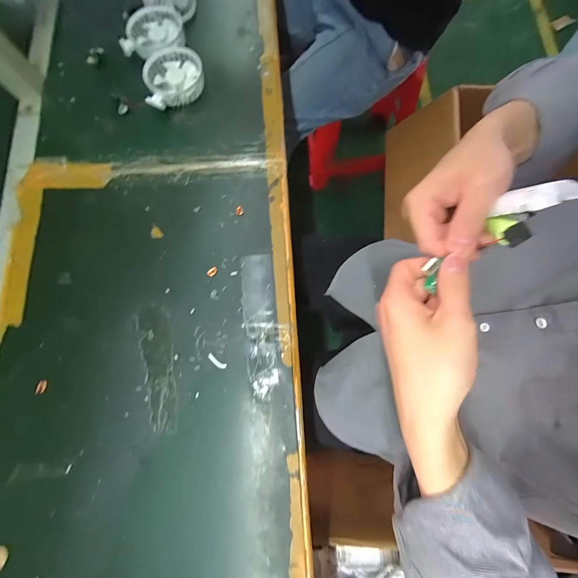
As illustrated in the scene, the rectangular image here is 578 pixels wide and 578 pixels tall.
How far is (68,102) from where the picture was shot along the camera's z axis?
0.482 meters

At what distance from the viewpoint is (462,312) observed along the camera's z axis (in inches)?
8.14

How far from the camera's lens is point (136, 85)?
0.490m

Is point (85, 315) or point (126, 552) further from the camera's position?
point (85, 315)

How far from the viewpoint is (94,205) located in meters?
0.436

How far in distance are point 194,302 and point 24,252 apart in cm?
26.0

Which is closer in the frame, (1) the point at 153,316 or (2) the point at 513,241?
(2) the point at 513,241

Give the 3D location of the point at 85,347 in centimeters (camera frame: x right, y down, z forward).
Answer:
(-28.0, 8.0, 39.6)

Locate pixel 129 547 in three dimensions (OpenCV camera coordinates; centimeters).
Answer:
(-18.6, 30.0, 33.4)

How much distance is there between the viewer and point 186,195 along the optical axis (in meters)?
0.438

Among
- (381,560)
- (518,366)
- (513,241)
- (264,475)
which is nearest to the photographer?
(513,241)

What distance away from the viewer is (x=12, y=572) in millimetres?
331

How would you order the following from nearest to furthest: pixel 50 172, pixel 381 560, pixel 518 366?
pixel 518 366 < pixel 50 172 < pixel 381 560

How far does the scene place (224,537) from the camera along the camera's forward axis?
33.8 cm

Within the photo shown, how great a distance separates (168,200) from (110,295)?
162 millimetres

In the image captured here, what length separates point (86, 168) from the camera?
1.475 feet

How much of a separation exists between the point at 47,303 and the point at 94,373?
0.122 m

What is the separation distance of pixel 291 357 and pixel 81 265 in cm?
33.0

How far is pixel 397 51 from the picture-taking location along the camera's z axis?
664 mm

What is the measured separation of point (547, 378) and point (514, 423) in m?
0.066

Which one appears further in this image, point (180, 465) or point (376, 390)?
point (376, 390)

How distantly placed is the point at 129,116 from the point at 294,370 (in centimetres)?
48.2

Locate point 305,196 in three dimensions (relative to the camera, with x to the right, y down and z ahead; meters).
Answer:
(0.066, -0.373, 1.168)
